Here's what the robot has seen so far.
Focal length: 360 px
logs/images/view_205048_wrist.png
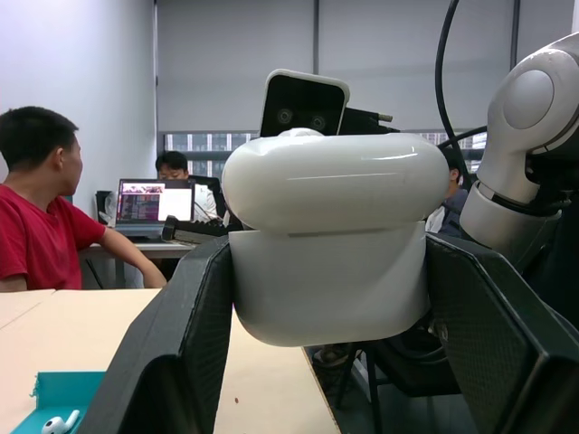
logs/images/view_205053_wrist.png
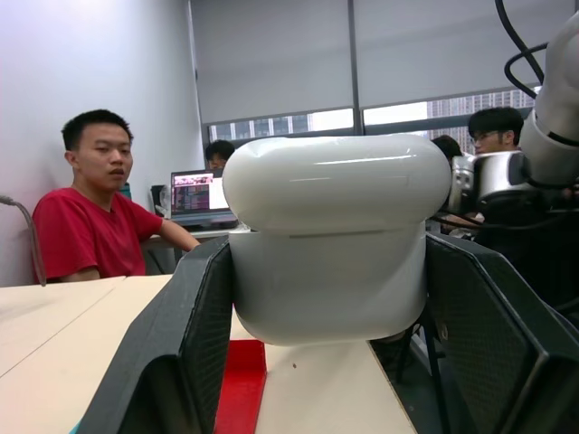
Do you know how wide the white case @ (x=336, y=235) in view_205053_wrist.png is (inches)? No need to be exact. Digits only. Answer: 2
